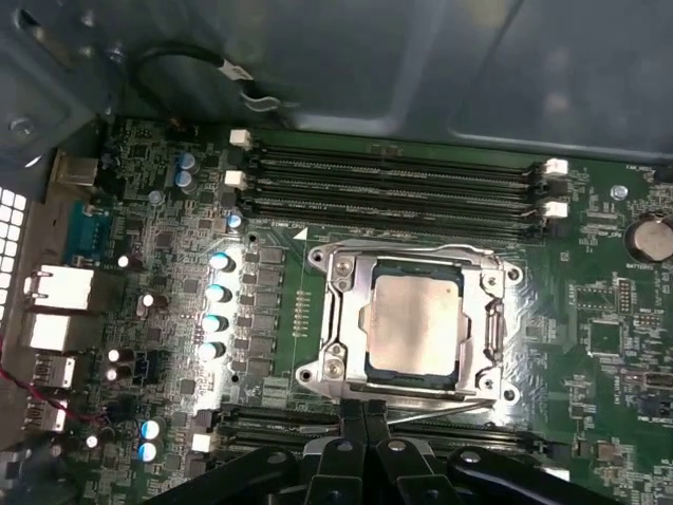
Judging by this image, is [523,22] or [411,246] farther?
[411,246]

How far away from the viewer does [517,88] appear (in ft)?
0.536

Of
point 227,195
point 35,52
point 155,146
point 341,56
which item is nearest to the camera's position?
point 35,52

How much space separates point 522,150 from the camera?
20.9 centimetres

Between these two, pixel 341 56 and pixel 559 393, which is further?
pixel 559 393

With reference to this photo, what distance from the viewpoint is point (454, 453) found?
0.111 meters

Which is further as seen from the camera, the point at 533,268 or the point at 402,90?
the point at 533,268

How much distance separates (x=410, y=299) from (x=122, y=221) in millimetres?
143

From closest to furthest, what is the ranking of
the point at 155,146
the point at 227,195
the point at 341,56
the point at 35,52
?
the point at 35,52 < the point at 341,56 < the point at 227,195 < the point at 155,146

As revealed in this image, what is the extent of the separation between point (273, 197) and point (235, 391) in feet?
0.304

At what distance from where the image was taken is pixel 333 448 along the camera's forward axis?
11.2 centimetres

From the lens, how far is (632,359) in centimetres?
19.5

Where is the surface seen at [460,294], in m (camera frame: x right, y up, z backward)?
(0.057, -0.019, -0.194)

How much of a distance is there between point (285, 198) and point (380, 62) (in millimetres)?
75

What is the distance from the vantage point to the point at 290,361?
0.193 meters

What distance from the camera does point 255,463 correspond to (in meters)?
0.103

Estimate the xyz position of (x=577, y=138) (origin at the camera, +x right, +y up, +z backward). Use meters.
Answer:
(0.114, 0.054, -0.198)

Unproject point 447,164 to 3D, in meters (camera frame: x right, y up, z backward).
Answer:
(0.055, 0.043, -0.207)

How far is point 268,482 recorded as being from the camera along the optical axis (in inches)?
3.92

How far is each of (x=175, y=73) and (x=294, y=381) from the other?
143mm

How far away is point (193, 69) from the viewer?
0.169 meters

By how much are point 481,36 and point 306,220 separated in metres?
0.105

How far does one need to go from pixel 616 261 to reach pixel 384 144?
0.417 feet
